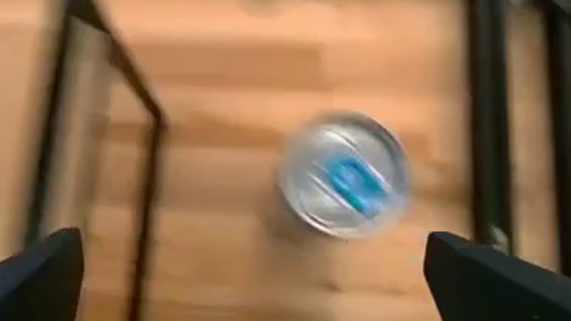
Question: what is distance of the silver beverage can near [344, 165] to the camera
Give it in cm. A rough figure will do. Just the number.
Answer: 20

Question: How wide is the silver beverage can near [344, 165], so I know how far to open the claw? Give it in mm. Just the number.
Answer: 53

